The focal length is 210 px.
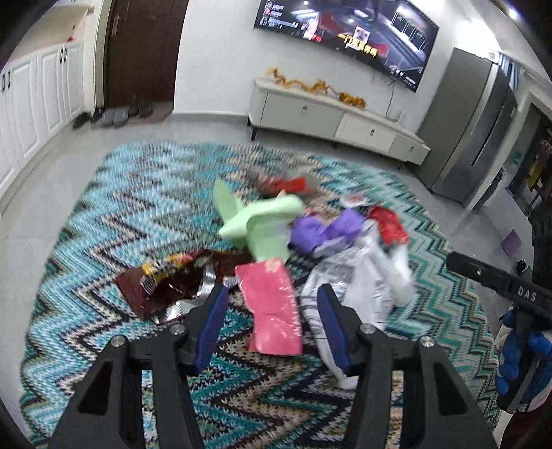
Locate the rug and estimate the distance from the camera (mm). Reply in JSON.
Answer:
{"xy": [103, 214], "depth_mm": 157}

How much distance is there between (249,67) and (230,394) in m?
1.608

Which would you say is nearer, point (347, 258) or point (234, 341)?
point (234, 341)

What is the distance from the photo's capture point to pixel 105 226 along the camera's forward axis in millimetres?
150

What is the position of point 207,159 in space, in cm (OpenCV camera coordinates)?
(-8.4, -9.4, 25.4)

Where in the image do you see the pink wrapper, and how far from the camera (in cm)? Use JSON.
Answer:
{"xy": [272, 304], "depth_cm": 12.6}

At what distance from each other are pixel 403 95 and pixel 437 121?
1.609 feet

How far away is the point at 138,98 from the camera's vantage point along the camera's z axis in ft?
4.283

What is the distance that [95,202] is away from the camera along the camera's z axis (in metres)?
0.163

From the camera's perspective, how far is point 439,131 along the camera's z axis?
1477 millimetres

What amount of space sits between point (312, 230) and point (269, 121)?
1283 millimetres

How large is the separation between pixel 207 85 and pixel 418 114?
2058 mm

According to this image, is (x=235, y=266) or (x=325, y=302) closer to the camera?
(x=325, y=302)

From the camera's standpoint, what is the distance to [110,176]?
0.633 ft

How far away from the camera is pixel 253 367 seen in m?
0.115

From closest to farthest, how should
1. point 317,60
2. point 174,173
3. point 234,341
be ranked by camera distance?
point 234,341 → point 174,173 → point 317,60

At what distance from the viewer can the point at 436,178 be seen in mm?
1636

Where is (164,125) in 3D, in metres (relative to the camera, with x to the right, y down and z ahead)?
(-0.811, -0.799, 1.286)

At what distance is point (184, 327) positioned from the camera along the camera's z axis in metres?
0.073
